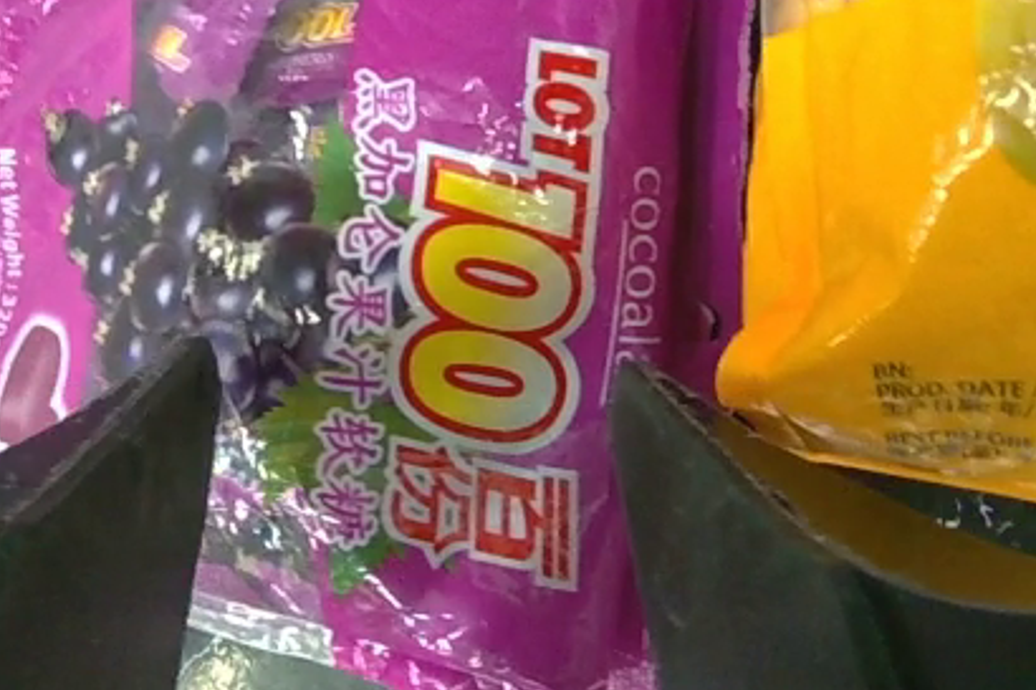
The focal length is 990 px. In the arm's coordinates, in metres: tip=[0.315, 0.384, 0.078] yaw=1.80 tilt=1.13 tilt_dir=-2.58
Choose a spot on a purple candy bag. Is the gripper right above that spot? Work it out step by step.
Purple candy bag: at (329, 322)
Where the gripper would land: (402, 385)
Offset right in the image ≈ -0.007 m
Offset up in the image ≈ 0.010 m
Image right, in the arm's axes = (cos(yaw), sin(yaw)) = (cos(1.80), sin(1.80)) = (-0.227, 0.974)
Image up, in the arm's axes = (-sin(yaw), cos(yaw)) = (-0.974, -0.227)
Move = offset right * image right + offset up * image up = -0.007 * (-0.227, 0.974) + 0.010 * (-0.974, -0.227) = (-0.008, -0.009) m
New position = tip + move = (0.315, 0.384) + (-0.008, -0.009) = (0.307, 0.375) m
Length of the move = sqrt((-0.008)^2 + (-0.009)^2) = 0.012 m
Lined up (within 0.02 m)? 0.012 < 0.02, so yes
